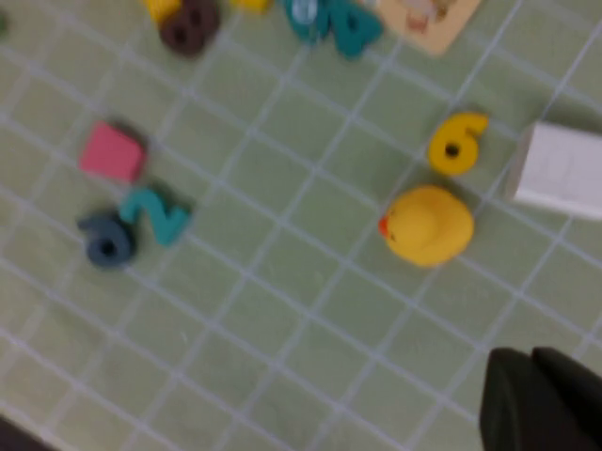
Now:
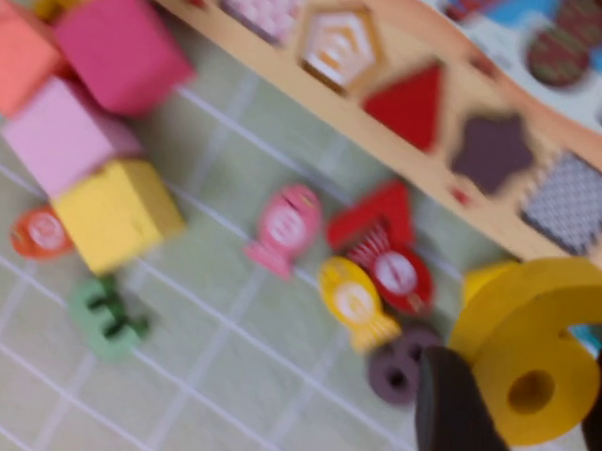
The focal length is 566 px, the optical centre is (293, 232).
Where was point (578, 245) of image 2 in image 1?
out of view
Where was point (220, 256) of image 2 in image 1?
out of view
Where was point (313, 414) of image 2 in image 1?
[124, 78]
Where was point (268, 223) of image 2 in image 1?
out of view
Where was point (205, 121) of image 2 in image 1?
out of view
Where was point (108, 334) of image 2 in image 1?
out of view
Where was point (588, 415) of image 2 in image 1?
on the gripper
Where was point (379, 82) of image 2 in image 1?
out of view
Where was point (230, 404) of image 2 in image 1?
[60, 75]
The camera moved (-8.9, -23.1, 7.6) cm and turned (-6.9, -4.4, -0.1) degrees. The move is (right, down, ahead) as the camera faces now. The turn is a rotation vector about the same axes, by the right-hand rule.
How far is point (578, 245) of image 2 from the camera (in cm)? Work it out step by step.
Match in image 1: out of view, so can't triangulate
Depth by eye ≈ 25.0 cm
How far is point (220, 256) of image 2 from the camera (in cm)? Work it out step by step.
Match in image 1: out of view, so can't triangulate
Depth by eye ≈ 27.5 cm
